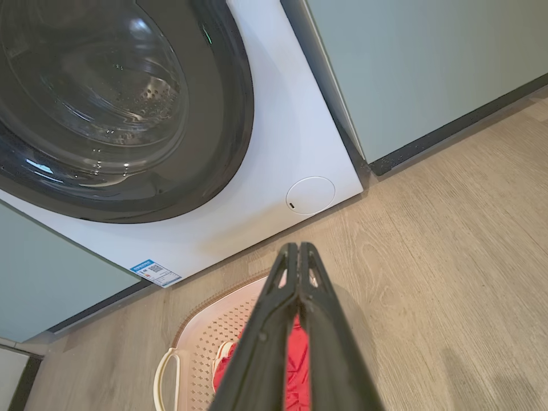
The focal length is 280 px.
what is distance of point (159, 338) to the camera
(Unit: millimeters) 738 mm
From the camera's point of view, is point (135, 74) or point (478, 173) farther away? point (478, 173)
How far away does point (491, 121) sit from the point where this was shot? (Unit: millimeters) 616 mm
